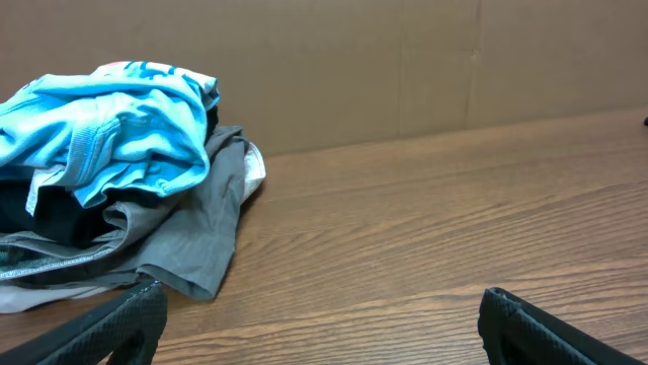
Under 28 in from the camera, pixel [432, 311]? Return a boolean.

True

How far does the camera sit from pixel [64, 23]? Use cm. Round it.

47 cm

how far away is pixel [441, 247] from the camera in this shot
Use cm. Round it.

36 cm

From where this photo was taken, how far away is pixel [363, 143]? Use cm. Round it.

64 cm

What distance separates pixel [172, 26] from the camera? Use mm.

498 mm

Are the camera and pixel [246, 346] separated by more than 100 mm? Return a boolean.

True

